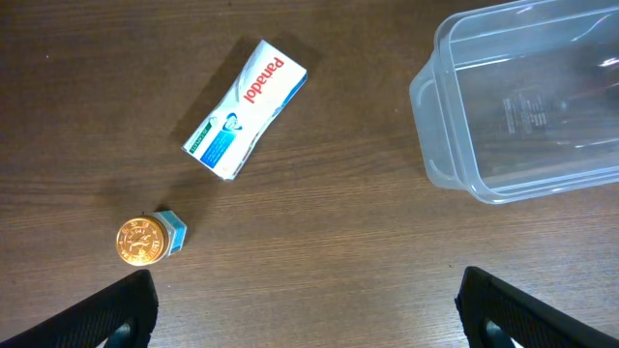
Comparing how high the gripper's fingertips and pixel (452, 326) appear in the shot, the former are higher.
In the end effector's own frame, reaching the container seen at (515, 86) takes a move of 20 cm to the right, 1 cm up and 25 cm forward.
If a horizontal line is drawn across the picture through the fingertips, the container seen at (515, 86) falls above it.
